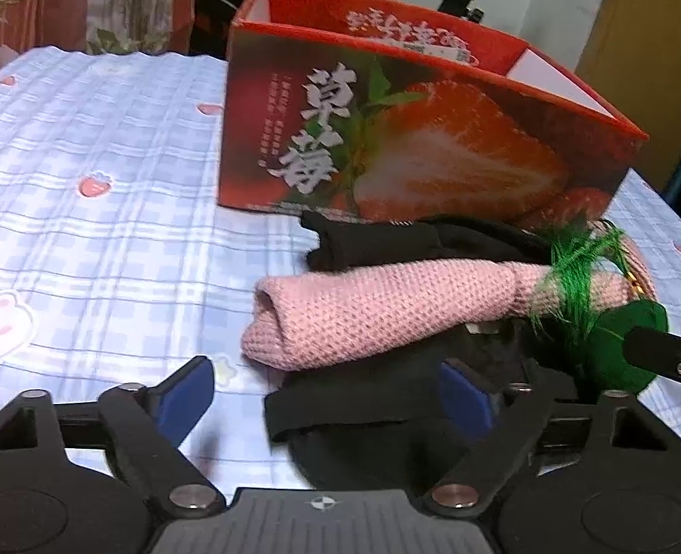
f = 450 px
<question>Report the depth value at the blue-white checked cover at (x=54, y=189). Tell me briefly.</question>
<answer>About 0.271 m from the camera.</answer>
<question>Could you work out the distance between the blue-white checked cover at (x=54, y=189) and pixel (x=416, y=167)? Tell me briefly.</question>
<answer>I'd say 0.257 m.</answer>
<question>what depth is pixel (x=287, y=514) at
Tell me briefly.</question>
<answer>I'd estimate 0.057 m.</answer>
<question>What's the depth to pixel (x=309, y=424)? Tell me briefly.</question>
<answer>It's roughly 0.179 m from the lens.</answer>
